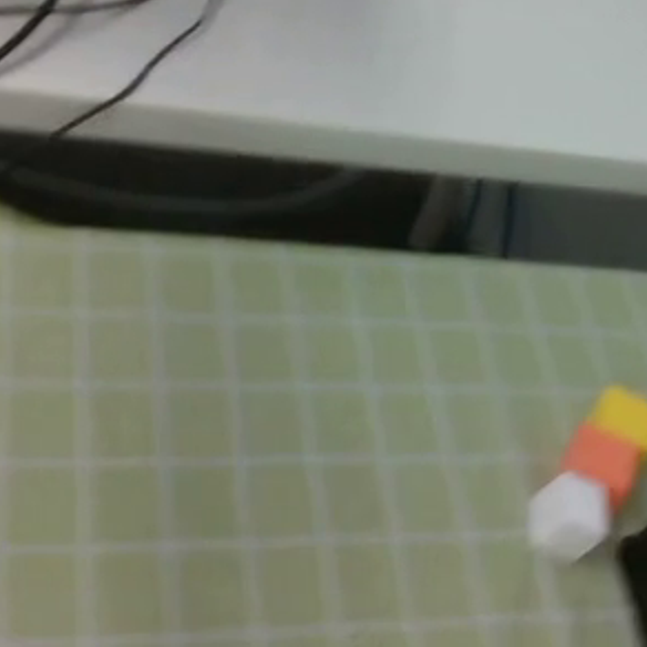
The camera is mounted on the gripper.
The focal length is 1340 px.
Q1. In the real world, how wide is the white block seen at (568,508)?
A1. 4.8 cm

